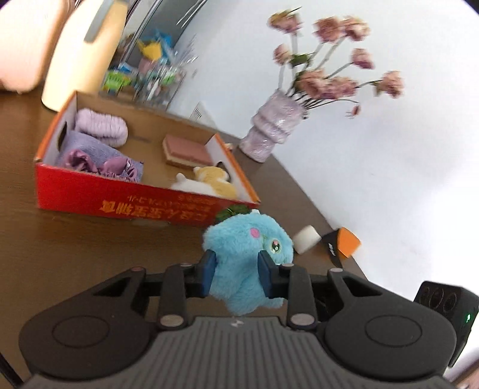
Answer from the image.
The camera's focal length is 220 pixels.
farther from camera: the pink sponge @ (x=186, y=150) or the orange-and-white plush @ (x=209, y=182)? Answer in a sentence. Out of the pink sponge @ (x=186, y=150) and the orange-and-white plush @ (x=209, y=182), the one further from the camera is the pink sponge.
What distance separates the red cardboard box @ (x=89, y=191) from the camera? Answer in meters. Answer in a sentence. Looking through the camera, the red cardboard box @ (x=89, y=191) is about 0.211m away.
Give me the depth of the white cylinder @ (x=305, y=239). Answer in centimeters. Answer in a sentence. The distance from the camera to the white cylinder @ (x=305, y=239) is 43.3cm.
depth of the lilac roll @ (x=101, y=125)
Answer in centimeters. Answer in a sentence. Along the camera's viewing axis, the lilac roll @ (x=101, y=125) is 31.5cm out.
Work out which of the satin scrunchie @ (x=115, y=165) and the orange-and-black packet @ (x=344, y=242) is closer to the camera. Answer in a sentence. Of the satin scrunchie @ (x=115, y=165) and the orange-and-black packet @ (x=344, y=242), the shallower in depth is the satin scrunchie.
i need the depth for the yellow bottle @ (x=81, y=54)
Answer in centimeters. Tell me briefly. The yellow bottle @ (x=81, y=54) sits 26.6cm from the camera.
